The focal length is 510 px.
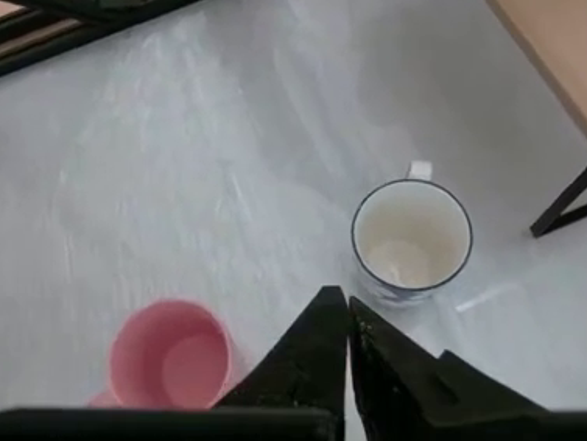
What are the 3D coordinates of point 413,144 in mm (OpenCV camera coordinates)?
(119, -76, 505)

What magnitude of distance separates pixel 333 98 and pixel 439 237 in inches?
9.08

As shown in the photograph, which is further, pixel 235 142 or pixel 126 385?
pixel 235 142

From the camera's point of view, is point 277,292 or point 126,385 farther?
point 277,292

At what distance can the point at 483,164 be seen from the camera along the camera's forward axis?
491 mm

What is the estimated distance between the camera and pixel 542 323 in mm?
430

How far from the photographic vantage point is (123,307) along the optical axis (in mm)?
468

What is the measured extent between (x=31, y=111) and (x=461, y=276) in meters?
0.489

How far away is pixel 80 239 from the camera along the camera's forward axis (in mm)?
498

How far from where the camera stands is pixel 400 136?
509 mm

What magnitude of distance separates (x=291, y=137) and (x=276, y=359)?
460 mm

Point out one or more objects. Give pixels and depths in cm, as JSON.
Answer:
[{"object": "white mug", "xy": [410, 240], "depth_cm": 36.2}, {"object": "pink mug", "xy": [173, 359], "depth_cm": 43.1}]

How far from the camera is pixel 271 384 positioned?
0.211 ft

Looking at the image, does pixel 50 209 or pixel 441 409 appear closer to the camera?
pixel 441 409

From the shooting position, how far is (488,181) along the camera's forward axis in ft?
1.585

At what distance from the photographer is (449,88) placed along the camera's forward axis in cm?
52.5

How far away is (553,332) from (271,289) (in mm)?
244

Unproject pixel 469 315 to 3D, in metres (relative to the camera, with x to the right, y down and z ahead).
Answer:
(0.152, 0.082, 0.438)
